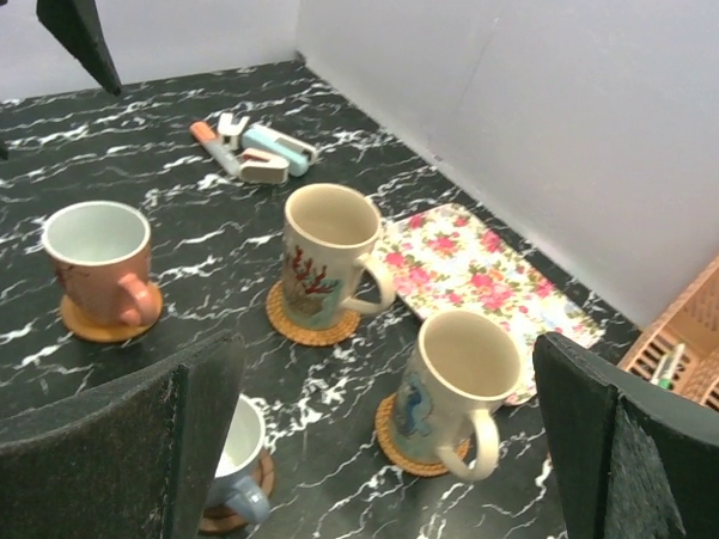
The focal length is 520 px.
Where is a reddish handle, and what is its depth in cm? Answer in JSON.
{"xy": [139, 316], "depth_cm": 44.7}
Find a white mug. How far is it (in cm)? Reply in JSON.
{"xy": [463, 369], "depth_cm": 47.8}
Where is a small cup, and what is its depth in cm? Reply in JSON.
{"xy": [333, 218], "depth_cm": 53.8}
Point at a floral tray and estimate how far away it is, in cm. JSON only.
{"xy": [456, 268], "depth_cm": 71.6}
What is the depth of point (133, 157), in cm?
68.5
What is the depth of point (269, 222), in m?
0.677
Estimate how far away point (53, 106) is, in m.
0.706
